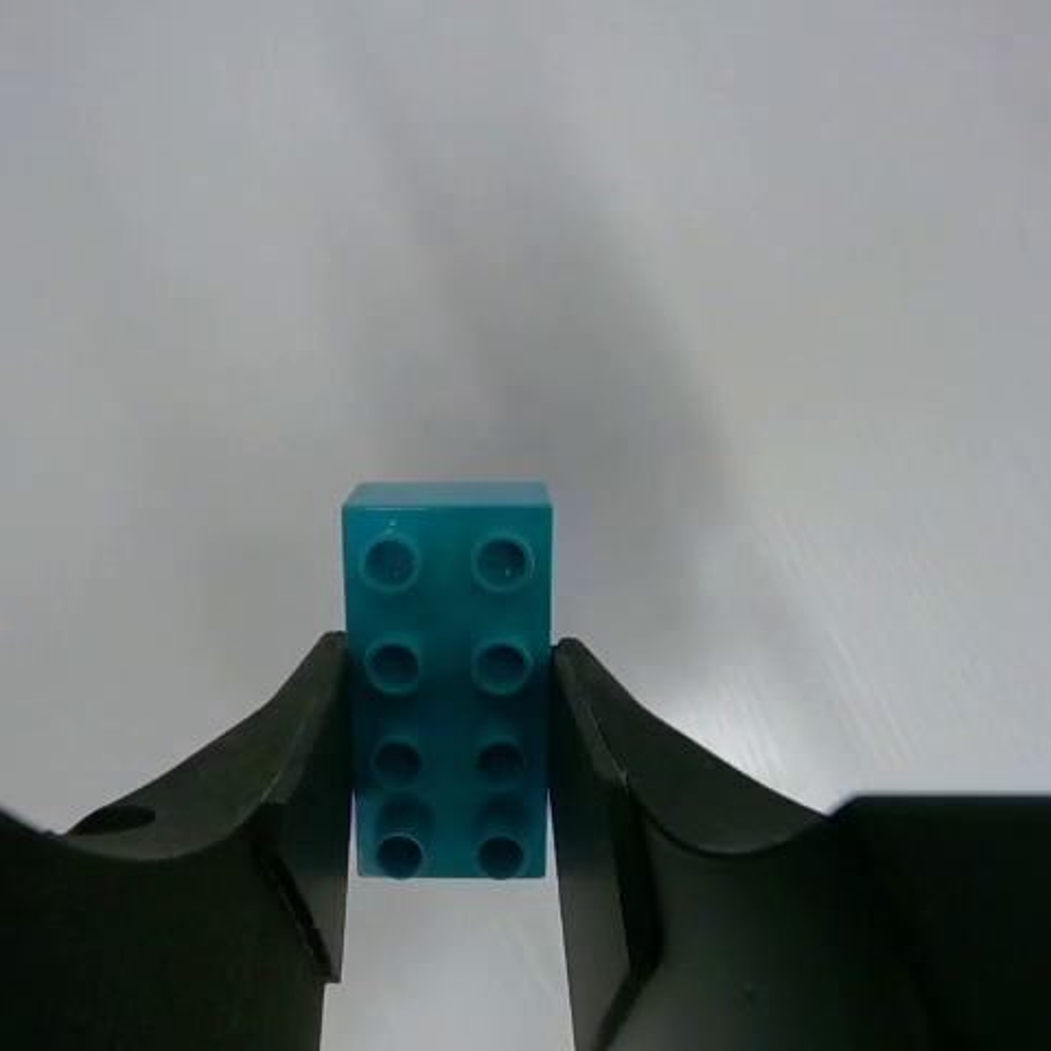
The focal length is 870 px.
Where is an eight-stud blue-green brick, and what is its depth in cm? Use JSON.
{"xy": [447, 581], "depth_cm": 12.6}
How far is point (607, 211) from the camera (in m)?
0.31
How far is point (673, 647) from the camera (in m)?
0.31
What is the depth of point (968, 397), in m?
0.29
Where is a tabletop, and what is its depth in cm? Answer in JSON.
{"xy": [454, 241], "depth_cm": 32.3}
